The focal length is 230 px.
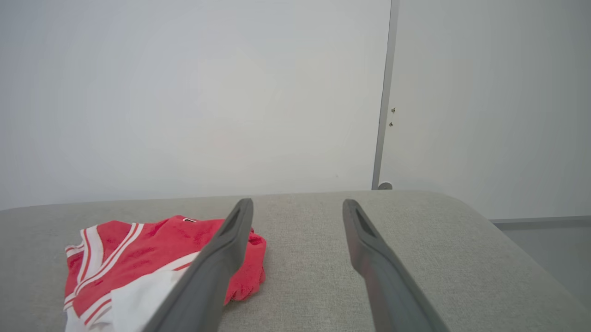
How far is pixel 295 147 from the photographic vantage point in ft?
1.929

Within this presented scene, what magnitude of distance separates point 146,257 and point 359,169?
1.653ft

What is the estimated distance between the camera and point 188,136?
57.3 centimetres

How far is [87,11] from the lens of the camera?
1.494 feet

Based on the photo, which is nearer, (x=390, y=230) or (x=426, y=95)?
(x=390, y=230)

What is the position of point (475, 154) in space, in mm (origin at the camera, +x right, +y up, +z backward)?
(533, 32, -662)

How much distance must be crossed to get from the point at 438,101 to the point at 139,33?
29.04 inches

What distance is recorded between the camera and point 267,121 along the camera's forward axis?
0.560 meters

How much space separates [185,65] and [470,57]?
0.688m

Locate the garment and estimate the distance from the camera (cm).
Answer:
(152, 249), 26.2 cm

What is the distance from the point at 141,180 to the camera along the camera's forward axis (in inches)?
24.60

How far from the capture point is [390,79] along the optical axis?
0.568 meters

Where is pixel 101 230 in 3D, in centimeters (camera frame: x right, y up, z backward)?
(-26.3, -8.9, -30.5)

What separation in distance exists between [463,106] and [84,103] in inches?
37.95

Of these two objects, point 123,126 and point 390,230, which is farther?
point 123,126

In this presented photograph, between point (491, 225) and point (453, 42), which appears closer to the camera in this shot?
point (491, 225)

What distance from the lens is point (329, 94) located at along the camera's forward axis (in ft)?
1.752

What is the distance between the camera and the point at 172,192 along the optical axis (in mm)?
638
